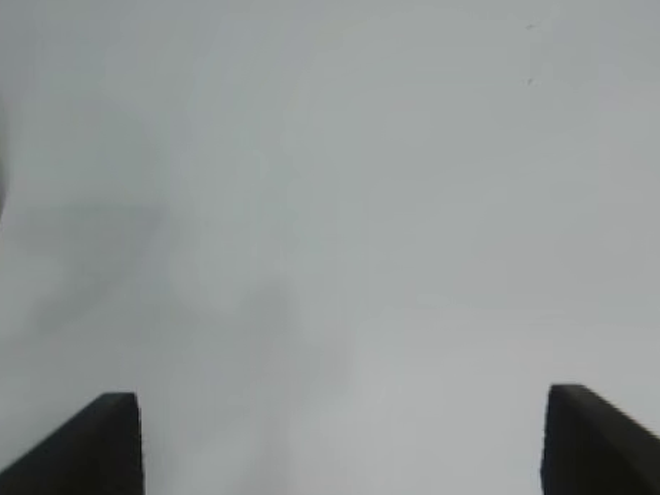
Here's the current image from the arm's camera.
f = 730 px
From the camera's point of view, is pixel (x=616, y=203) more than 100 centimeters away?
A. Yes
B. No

B.

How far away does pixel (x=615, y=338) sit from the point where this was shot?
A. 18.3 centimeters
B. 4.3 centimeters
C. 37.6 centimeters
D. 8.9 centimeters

C.

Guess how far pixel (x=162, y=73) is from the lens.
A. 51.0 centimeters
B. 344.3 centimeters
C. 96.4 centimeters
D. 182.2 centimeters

A.

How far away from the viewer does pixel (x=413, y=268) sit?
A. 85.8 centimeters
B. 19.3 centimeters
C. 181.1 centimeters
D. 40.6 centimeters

D.

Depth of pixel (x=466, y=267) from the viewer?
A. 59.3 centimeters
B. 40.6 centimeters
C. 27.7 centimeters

B.

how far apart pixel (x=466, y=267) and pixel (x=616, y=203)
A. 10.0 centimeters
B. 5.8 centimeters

A.

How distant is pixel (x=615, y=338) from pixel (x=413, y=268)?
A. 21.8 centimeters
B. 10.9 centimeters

B.

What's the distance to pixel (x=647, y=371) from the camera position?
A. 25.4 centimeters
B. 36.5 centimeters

B.

